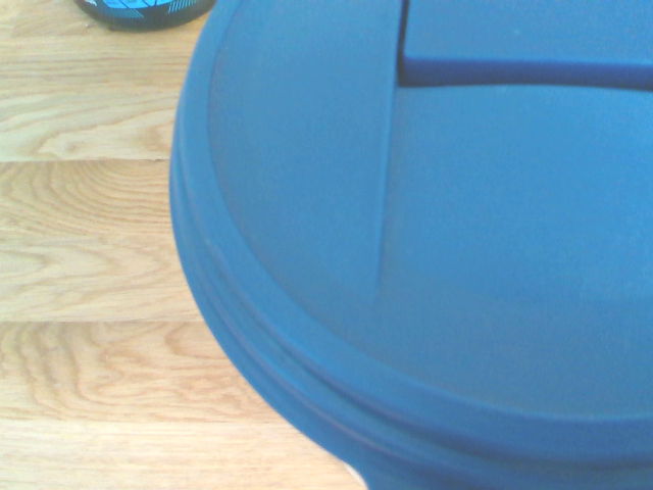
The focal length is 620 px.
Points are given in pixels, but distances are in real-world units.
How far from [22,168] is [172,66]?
11.0cm

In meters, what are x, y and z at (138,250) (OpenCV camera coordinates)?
(-0.104, 0.006, 0.340)

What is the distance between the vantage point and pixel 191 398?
0.988ft

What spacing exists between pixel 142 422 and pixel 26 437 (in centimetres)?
5.6

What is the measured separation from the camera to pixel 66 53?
0.409 metres

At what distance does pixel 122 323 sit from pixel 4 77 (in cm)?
19.9

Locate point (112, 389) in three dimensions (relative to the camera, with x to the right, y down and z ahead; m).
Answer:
(-0.106, 0.074, 0.306)

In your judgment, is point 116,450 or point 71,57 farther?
point 71,57

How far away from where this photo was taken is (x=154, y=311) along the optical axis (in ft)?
1.060

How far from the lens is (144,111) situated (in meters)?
0.383

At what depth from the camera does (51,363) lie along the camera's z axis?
0.315 meters

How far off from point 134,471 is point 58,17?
1.003 ft

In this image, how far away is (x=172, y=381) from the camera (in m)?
0.306

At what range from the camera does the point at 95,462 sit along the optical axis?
0.291 metres

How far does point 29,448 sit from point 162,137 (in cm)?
18.3

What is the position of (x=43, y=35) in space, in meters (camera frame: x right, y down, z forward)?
(-0.190, -0.137, 0.418)

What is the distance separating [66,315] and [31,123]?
13.5 cm

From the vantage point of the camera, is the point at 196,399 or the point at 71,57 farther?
the point at 71,57

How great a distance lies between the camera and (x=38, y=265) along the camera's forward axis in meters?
0.340

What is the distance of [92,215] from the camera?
0.352m
